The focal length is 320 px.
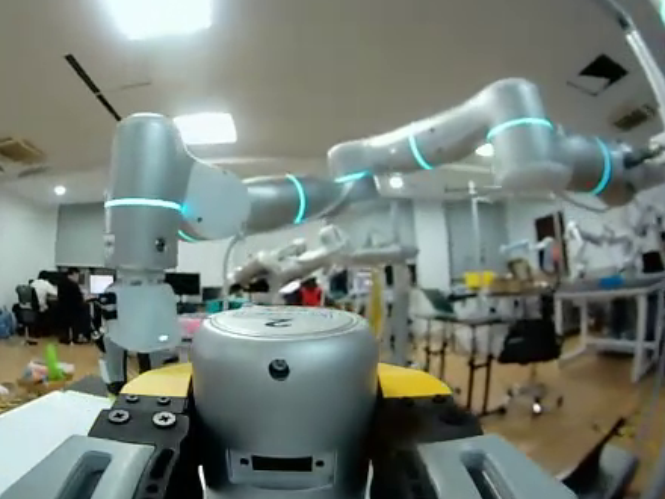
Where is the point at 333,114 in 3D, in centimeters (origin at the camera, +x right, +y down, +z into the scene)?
(3.2, -134.6, 300.6)

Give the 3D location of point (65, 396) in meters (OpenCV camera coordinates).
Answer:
(-0.497, 0.302, 0.407)

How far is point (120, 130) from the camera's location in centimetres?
30.2

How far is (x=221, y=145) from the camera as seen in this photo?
346.4 centimetres

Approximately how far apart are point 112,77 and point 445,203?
495.8 centimetres

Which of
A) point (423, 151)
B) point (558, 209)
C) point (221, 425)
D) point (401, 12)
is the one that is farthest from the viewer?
point (558, 209)

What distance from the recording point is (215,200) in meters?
0.390

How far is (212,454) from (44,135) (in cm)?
403.7

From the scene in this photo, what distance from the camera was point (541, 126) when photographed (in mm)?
402

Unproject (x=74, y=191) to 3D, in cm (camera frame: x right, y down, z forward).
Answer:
(-401.8, -86.6, 377.7)

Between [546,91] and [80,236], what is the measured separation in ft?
21.854

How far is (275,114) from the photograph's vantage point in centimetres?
292.7

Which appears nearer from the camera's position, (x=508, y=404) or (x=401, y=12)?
(x=401, y=12)

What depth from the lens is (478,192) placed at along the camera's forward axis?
4667 mm

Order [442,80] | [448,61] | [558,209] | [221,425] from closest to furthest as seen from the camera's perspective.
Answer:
[221,425] < [448,61] < [442,80] < [558,209]

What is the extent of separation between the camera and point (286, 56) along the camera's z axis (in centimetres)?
208.8

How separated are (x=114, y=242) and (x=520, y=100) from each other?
60.6 cm

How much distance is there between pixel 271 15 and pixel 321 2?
0.343 m

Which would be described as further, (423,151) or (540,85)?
(540,85)

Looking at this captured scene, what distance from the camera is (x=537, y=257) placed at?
470.0 centimetres

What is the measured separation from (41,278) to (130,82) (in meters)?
3.976

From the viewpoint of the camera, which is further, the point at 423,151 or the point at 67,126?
the point at 67,126

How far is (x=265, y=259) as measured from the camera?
1.575 metres
